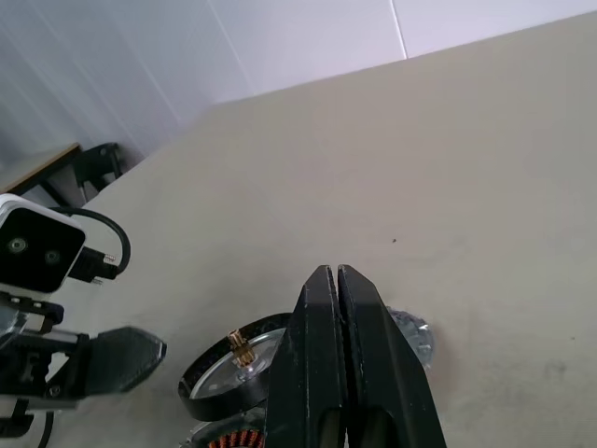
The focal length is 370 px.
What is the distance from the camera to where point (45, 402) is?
0.19 metres

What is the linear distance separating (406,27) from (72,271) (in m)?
0.60

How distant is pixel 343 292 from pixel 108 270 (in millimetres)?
196

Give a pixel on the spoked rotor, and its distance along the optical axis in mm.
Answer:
(233, 359), 197 mm

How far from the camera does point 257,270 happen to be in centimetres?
32.2

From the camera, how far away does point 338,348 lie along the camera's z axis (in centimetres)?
6.8

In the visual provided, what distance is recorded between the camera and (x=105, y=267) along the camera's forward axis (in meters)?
0.23

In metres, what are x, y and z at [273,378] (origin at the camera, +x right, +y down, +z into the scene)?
(-0.003, 0.027, 0.064)

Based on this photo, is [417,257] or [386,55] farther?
[386,55]

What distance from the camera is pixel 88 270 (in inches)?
8.74

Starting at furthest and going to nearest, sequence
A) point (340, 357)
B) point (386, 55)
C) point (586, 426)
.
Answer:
point (386, 55), point (586, 426), point (340, 357)

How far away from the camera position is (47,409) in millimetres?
196

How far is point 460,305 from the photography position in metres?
0.20

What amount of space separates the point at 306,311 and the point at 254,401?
11.5 cm

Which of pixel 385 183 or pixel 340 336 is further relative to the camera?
pixel 385 183

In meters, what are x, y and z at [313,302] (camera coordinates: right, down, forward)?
(0.005, 0.017, 0.078)

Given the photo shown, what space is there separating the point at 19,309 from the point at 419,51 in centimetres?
63.9

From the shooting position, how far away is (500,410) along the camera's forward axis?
0.519ft
